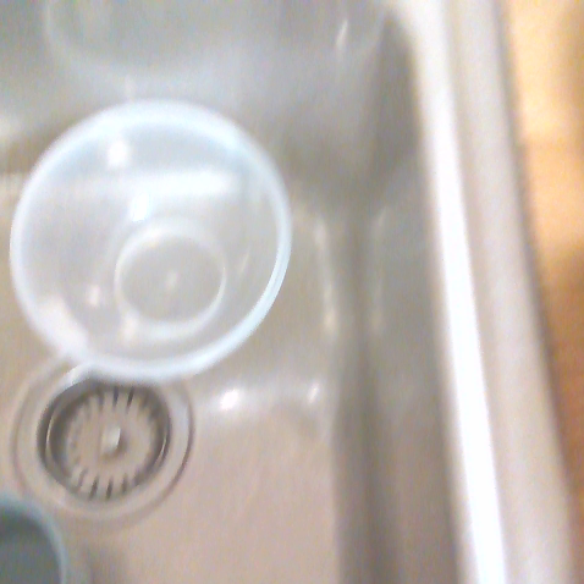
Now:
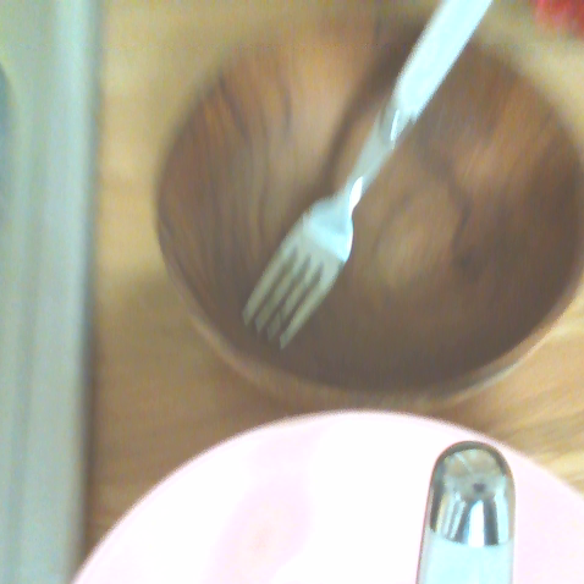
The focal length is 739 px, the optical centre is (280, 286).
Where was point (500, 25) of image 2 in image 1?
out of view
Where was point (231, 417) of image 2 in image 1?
out of view
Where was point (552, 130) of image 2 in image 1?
out of view
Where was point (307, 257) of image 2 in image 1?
out of view
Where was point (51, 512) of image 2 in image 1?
[544, 526]
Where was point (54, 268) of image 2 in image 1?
[496, 237]
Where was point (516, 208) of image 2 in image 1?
out of view
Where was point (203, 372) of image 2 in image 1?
out of view
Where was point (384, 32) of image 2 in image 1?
out of view
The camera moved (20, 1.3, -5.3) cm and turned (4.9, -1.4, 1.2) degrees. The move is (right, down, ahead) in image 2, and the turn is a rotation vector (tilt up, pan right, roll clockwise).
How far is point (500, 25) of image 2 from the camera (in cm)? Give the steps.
Same point in image 1: out of view, so can't triangulate
Estimated depth ≈ 39.7 cm
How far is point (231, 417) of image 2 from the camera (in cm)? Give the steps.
Same point in image 1: out of view, so can't triangulate
Estimated depth ≈ 33.1 cm
